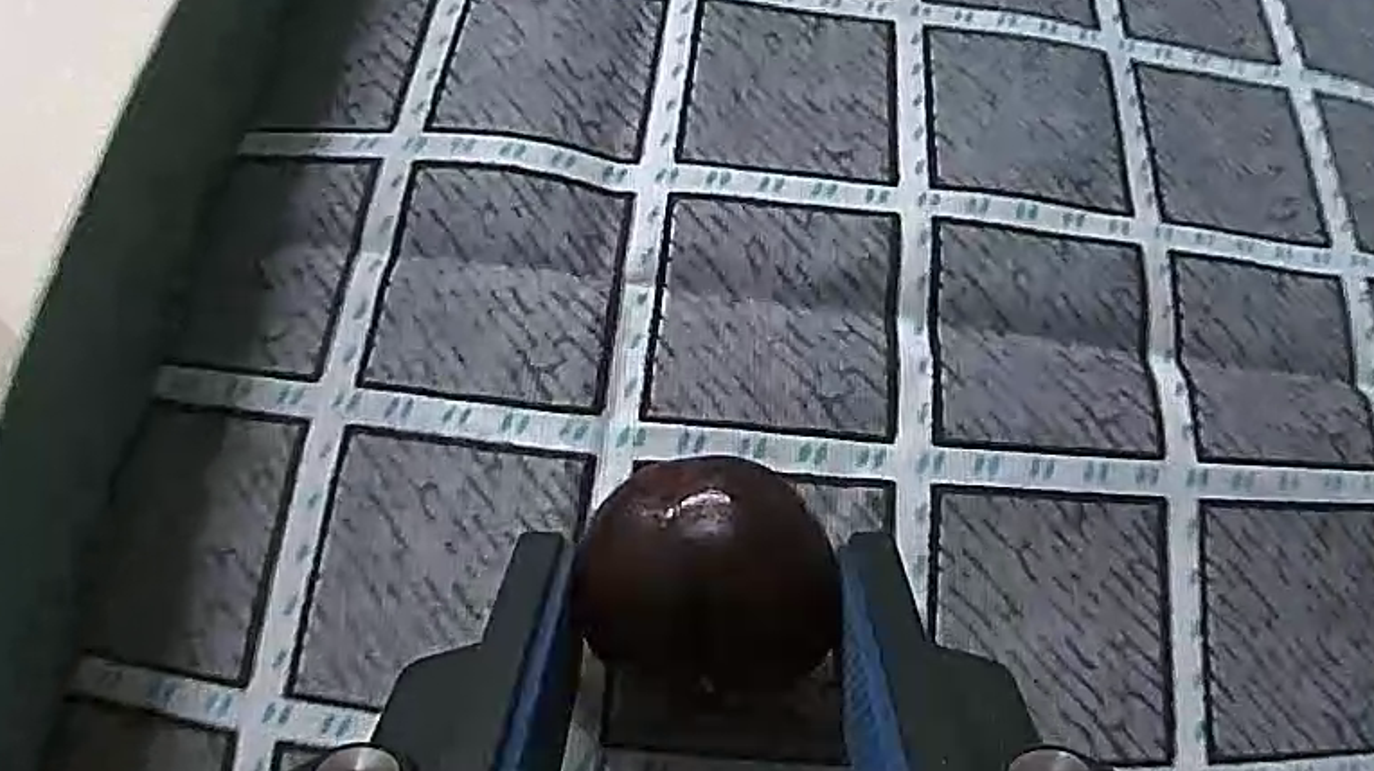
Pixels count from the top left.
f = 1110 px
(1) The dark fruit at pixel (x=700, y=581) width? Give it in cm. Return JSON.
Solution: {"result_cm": 2.7}
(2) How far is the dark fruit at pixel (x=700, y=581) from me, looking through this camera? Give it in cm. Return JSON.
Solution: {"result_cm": 10.7}
